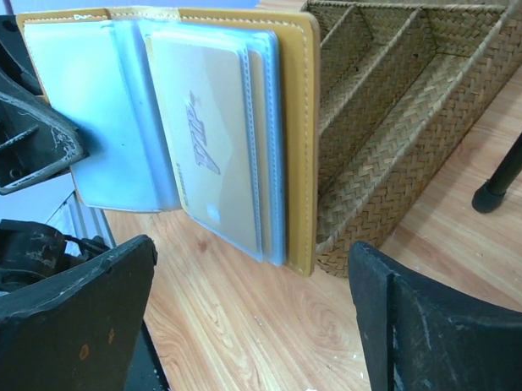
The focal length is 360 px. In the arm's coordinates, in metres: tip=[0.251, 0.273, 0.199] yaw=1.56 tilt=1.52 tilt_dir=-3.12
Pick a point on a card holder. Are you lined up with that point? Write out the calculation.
Card holder: at (90, 65)
Going straight down, the gripper lands at: (257, 249)
Error right in the image ≈ -0.038 m
Error up in the image ≈ 0.069 m
Image right, in the arm's axes = (cos(yaw), sin(yaw)) = (cos(1.56), sin(1.56)) = (0.011, 1.000)
Image up, in the arm's axes = (-sin(yaw), cos(yaw)) = (-1.000, 0.011)
Move = error right · image right + error up · image up = -0.038 · (0.011, 1.000) + 0.069 · (-1.000, 0.011) = (-0.069, -0.037) m
Target = tip + move = (0.251, 0.273) + (-0.069, -0.037) = (0.182, 0.236) m
Distance to move = √((-0.069)² + (-0.037)²) = 0.078 m
Lined up (within 0.02 m)? 0.078 ≥ 0.02, so no
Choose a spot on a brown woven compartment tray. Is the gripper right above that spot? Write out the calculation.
Brown woven compartment tray: at (421, 61)
Going straight down, the gripper lands at: (257, 249)
Error right in the image ≈ 0.094 m
Error up in the image ≈ 0.260 m
Image right, in the arm's axes = (cos(yaw), sin(yaw)) = (cos(1.56), sin(1.56)) = (0.011, 1.000)
Image up, in the arm's axes = (-sin(yaw), cos(yaw)) = (-1.000, 0.011)
Move = error right · image right + error up · image up = 0.094 · (0.011, 1.000) + 0.260 · (-1.000, 0.011) = (-0.259, 0.097) m
Target = tip + move = (0.251, 0.273) + (-0.259, 0.097) = (-0.008, 0.370) m
Distance to move = √((-0.259)² + 0.097²) = 0.277 m
Lined up (within 0.02 m)? 0.277 ≥ 0.02, so no
